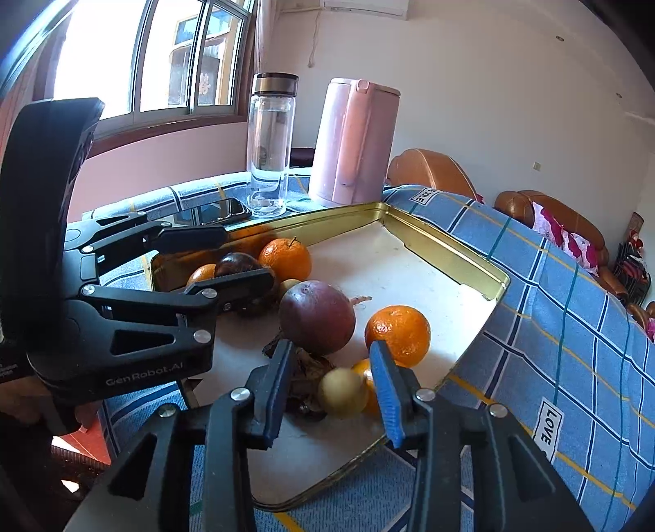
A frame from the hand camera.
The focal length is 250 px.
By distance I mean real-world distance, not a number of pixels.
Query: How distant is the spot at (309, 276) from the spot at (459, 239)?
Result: ~0.257 m
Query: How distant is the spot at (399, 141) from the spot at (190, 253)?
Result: ~2.405 m
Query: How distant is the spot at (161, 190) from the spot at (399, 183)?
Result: ~1.537 m
